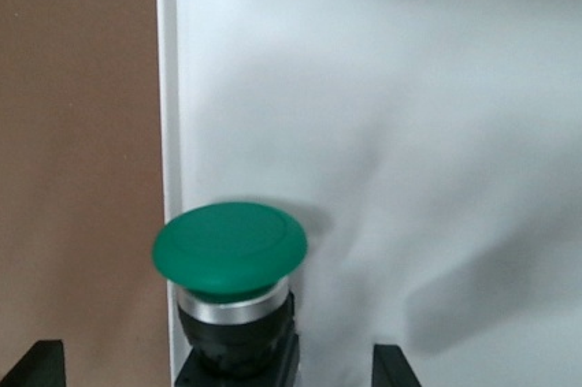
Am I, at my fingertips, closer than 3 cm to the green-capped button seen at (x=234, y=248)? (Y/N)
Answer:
N
